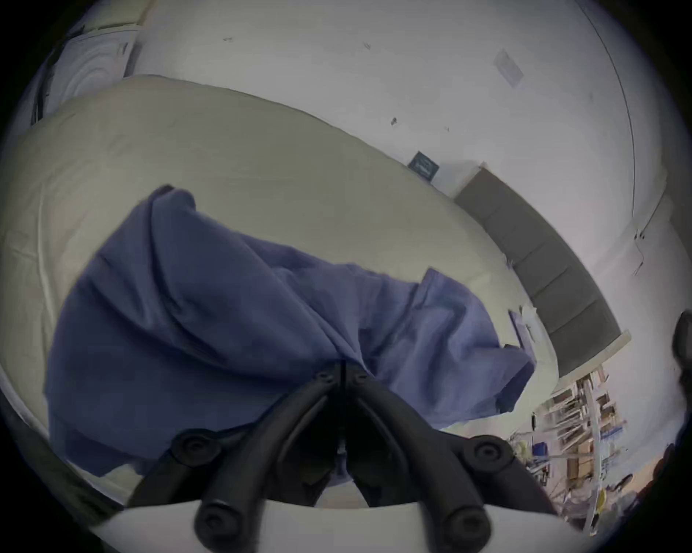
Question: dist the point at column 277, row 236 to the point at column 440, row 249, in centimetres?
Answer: approximately 33.3 centimetres

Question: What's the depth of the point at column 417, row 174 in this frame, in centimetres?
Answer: approximately 102.2 centimetres

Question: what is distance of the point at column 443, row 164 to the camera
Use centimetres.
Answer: approximately 103.6 centimetres

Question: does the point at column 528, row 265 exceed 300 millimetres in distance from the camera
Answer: yep

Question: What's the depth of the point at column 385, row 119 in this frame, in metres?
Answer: approximately 0.849 metres

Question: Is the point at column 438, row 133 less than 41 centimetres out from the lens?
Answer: nope

